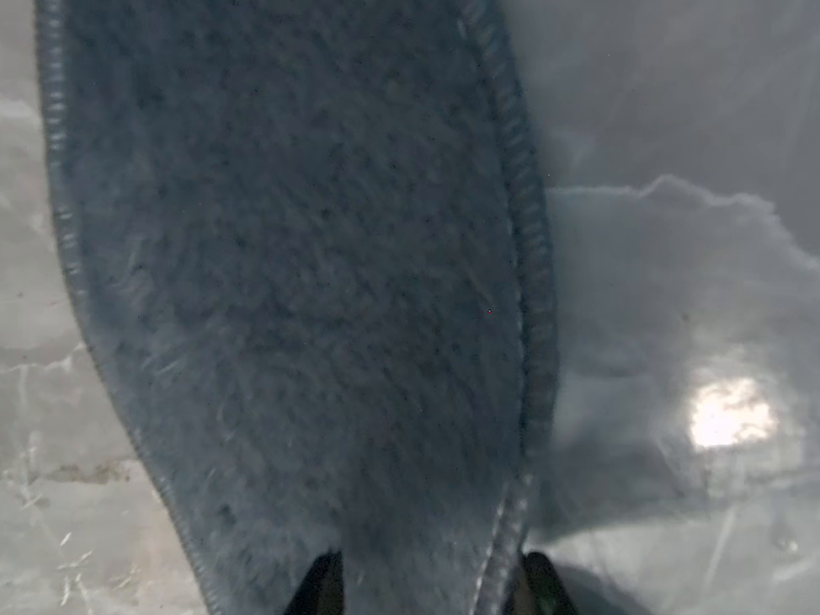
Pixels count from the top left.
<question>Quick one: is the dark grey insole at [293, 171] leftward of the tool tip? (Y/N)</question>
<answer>Y</answer>
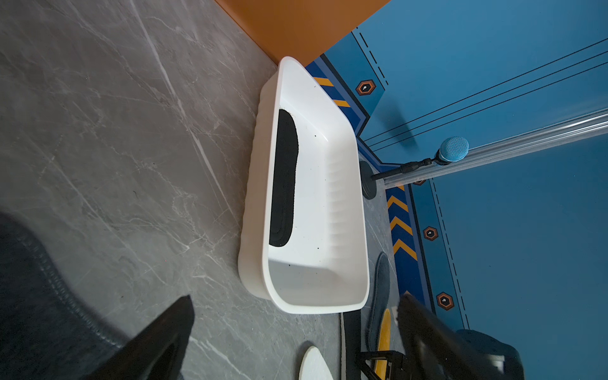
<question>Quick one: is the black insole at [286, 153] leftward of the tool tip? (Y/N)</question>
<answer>Y</answer>
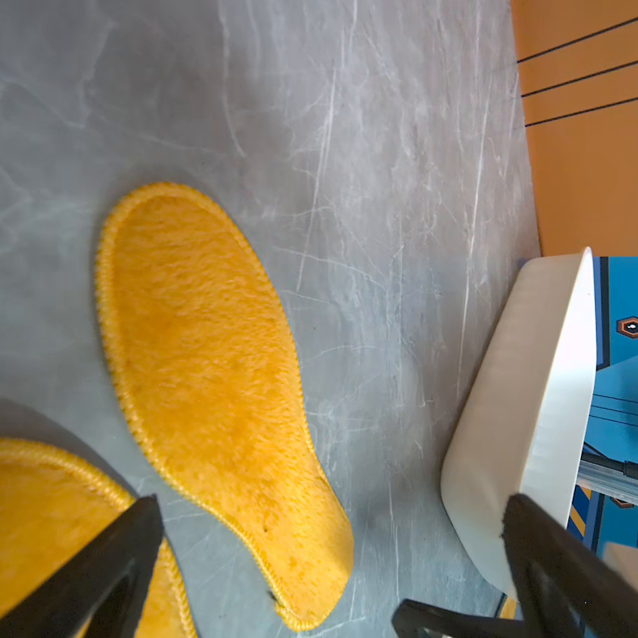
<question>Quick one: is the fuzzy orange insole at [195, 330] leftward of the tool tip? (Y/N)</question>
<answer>Y</answer>
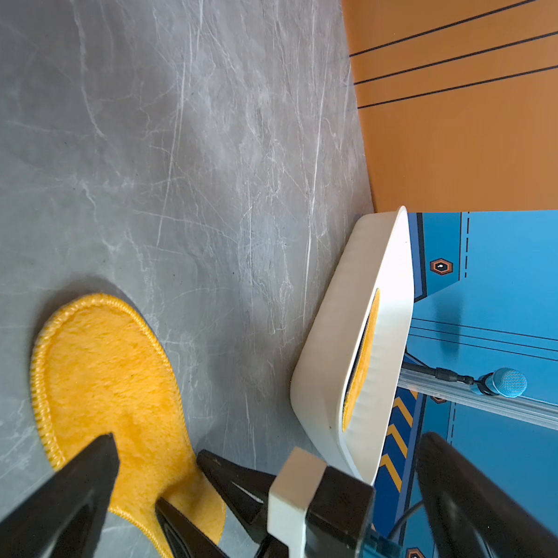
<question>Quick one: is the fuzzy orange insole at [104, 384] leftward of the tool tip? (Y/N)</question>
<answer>Y</answer>
